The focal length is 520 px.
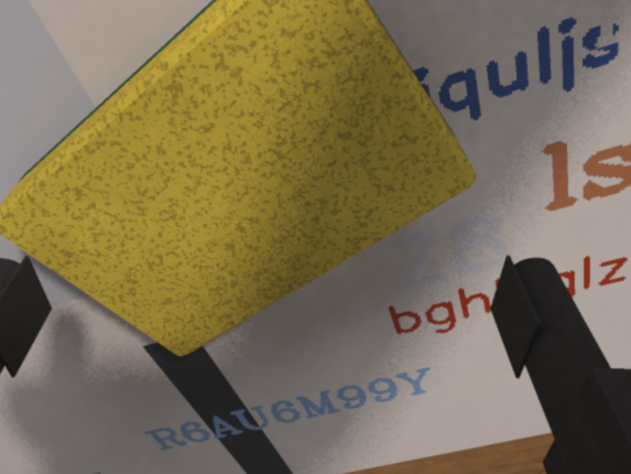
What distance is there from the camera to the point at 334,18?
0.11m

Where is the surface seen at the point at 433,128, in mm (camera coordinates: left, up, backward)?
(-28, 26, -124)

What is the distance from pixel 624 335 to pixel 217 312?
0.17 metres

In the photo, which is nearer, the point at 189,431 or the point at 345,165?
the point at 345,165

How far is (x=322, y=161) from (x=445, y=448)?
191mm

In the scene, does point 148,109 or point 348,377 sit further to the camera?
point 348,377

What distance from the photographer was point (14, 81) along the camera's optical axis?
5.43 inches

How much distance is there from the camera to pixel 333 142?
4.91 inches

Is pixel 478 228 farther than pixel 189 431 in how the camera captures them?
No

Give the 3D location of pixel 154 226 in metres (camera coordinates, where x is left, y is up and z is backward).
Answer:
(0.043, 0.003, -0.138)

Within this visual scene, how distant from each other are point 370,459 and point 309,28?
22.1 cm

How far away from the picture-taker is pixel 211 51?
111mm

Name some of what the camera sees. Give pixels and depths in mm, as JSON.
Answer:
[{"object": "sponge", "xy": [239, 163], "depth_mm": 127}]

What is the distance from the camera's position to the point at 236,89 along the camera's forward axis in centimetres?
11.6

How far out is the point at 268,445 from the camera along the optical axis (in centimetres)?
25.1

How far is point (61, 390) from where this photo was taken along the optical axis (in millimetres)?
219

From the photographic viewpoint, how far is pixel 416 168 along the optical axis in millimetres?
130

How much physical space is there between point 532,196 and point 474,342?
7.0 centimetres
